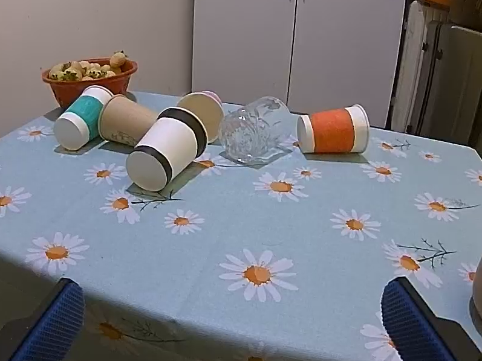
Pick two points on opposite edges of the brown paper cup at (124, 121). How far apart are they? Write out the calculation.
Physical size ≈ 6.2 cm
Endpoints: (114, 141), (135, 102)
Size in the image = √((135 - 114)² + (141 - 102)²) = 44 px
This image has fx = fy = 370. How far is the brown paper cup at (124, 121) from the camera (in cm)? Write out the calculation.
Distance from the camera = focal length × physical size / size in the image = 370 × 6.2 / 44 = 52.1 cm
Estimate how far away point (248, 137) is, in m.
0.480
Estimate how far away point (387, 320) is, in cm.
10.6
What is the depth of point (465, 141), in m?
1.127
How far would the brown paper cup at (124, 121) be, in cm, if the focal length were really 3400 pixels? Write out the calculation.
Distance from the camera = focal length × physical size / size in the image = 3400 × 6.2 / 44 = 479.1 cm
